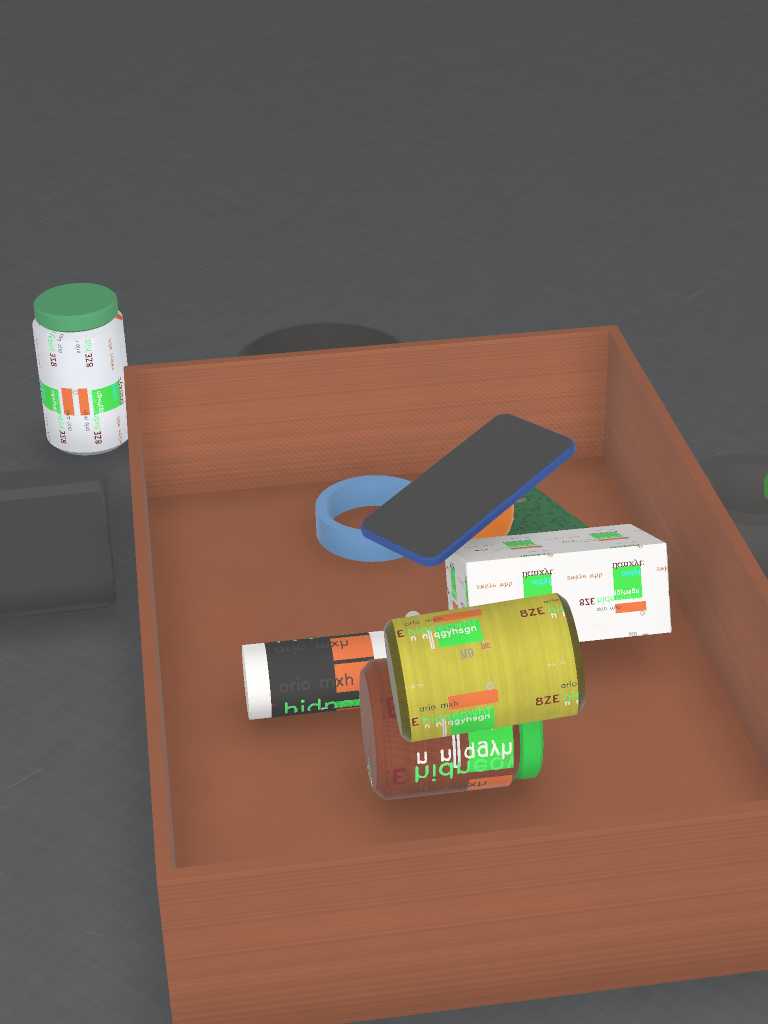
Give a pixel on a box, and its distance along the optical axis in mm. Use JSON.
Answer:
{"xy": [576, 567], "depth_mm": 1271}

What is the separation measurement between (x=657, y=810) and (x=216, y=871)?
33.6 cm

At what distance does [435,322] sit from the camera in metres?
1.810

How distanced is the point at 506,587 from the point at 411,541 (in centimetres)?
8.0

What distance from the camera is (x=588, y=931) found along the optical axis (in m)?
1.032

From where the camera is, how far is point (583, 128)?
2.267m

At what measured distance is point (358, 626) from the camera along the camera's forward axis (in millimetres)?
1366

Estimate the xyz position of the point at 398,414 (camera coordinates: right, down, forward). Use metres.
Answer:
(0.012, -0.080, 1.525)

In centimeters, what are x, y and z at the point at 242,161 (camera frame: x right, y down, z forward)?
(-16.6, -41.2, 219.4)

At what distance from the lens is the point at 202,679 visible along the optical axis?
1314 mm

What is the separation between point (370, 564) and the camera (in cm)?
143.7

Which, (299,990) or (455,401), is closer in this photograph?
(299,990)

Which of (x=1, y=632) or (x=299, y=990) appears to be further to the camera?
(x=1, y=632)

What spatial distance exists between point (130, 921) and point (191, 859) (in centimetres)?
6.0

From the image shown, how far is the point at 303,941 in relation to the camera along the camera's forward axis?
1004 mm

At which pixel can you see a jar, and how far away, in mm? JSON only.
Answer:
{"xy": [81, 367], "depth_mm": 1549}

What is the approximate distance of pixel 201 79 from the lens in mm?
2456

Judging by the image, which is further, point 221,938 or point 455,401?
point 455,401

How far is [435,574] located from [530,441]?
133mm
